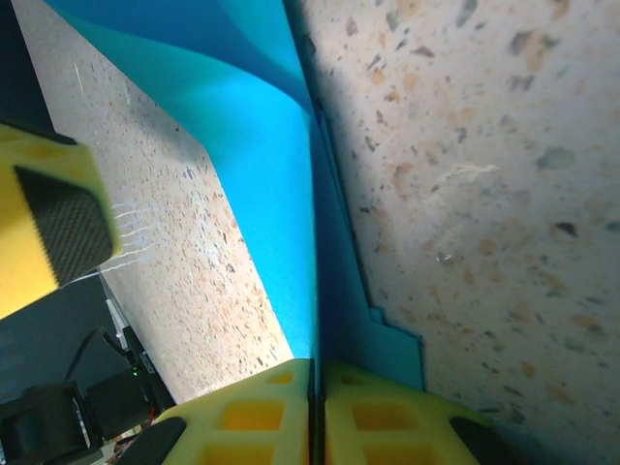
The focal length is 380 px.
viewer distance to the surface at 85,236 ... 81 millimetres
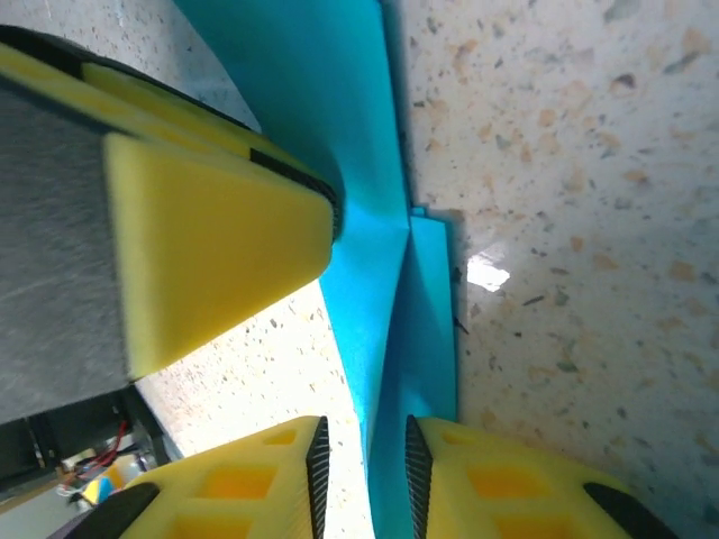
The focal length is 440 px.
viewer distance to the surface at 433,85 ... 74 millimetres
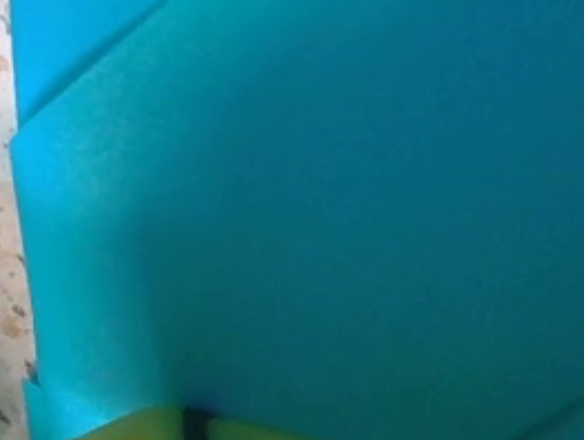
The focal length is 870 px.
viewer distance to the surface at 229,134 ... 68 millimetres
